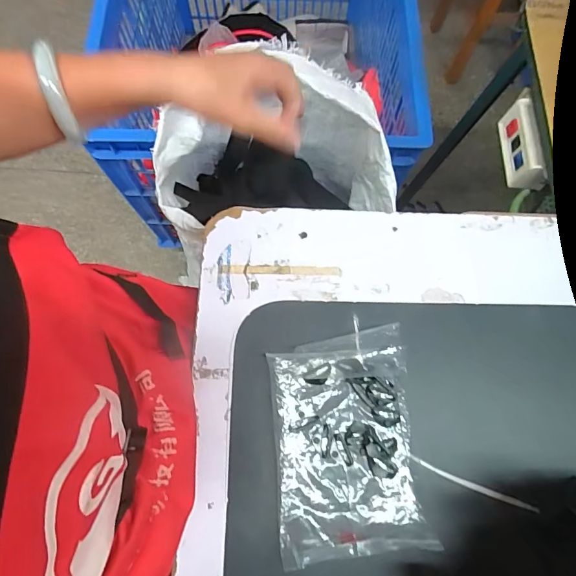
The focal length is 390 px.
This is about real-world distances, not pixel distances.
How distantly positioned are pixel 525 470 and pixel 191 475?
315 millimetres

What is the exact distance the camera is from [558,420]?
40.0 cm

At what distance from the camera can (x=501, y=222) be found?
45.6cm

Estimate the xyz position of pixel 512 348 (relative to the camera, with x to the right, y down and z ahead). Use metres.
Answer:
(0.240, 0.065, 0.421)

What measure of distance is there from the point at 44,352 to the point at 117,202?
3.752 feet

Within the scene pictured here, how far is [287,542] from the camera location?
343mm

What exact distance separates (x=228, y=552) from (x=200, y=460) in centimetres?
8.1

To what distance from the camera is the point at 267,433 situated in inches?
14.90

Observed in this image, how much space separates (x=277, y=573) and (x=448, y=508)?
0.539ft

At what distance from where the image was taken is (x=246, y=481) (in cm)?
36.4

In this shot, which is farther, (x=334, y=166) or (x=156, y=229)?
(x=156, y=229)

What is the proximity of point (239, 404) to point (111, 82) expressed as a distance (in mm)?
301

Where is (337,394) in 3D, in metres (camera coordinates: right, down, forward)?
(0.049, 0.106, 0.392)

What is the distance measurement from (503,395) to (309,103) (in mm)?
464

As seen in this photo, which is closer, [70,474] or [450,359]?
[70,474]

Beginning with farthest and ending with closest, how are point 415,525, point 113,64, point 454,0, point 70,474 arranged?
point 454,0, point 415,525, point 113,64, point 70,474

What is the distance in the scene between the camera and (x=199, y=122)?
576 millimetres

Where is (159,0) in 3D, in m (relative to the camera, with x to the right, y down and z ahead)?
(-0.335, -0.749, 1.029)

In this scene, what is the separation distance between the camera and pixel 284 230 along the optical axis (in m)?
0.447

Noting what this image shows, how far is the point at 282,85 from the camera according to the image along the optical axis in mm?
351

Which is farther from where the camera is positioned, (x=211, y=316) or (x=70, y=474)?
(x=211, y=316)

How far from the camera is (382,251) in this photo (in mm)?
441

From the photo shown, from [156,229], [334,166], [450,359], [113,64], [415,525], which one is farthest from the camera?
[156,229]
